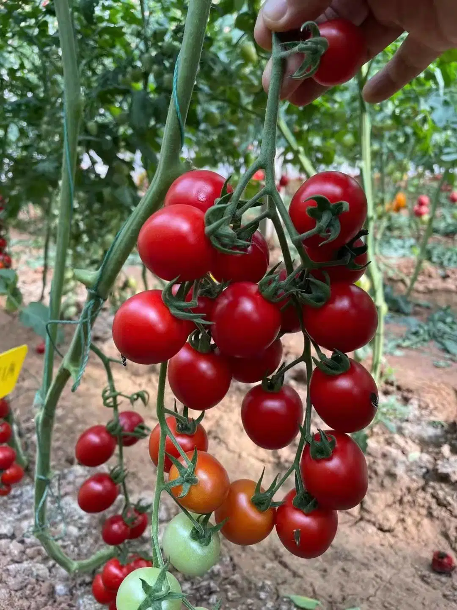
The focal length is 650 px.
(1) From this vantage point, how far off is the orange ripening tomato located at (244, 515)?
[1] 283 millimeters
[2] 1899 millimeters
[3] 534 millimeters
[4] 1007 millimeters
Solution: [1] 283 millimeters
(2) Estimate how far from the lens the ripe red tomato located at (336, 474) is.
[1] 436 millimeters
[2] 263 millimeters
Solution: [2] 263 millimeters
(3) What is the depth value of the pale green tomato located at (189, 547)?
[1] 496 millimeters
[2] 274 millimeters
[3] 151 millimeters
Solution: [2] 274 millimeters
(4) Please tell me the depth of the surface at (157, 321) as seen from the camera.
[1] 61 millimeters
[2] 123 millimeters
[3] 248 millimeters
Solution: [3] 248 millimeters
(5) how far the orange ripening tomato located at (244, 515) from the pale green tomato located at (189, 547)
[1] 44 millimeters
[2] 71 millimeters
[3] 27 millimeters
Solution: [3] 27 millimeters
